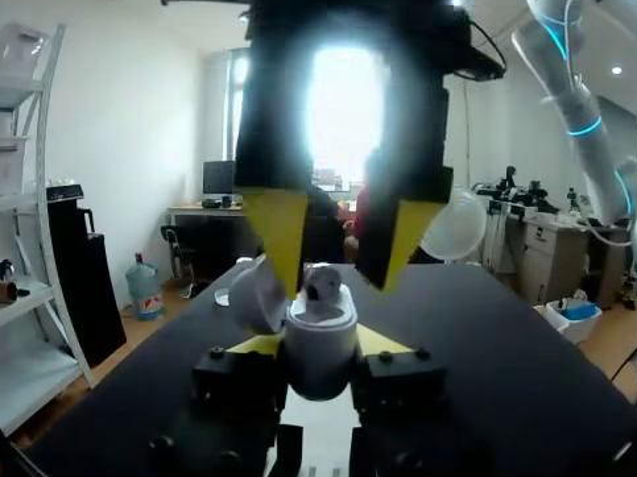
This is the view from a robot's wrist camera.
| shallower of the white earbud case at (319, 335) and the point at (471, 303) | The white earbud case at (319, 335). |
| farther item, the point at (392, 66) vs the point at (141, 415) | The point at (141, 415). |
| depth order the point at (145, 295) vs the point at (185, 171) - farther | The point at (185, 171). |
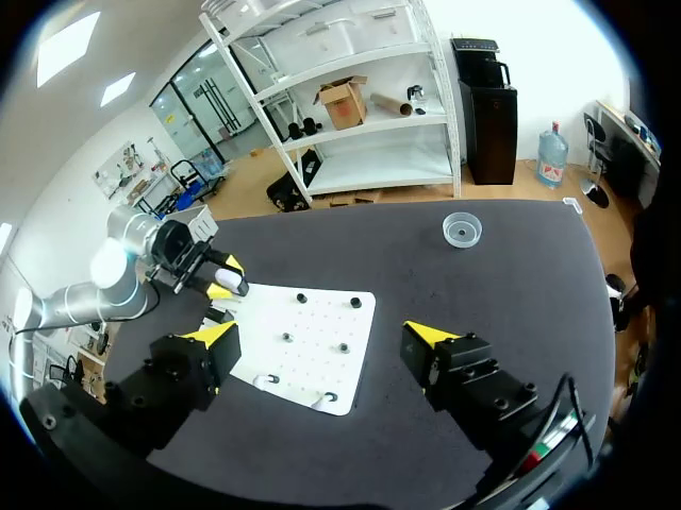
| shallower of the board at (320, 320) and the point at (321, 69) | The board at (320, 320). |
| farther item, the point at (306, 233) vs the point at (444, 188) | The point at (444, 188). |
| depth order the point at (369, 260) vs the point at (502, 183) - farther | The point at (502, 183). |
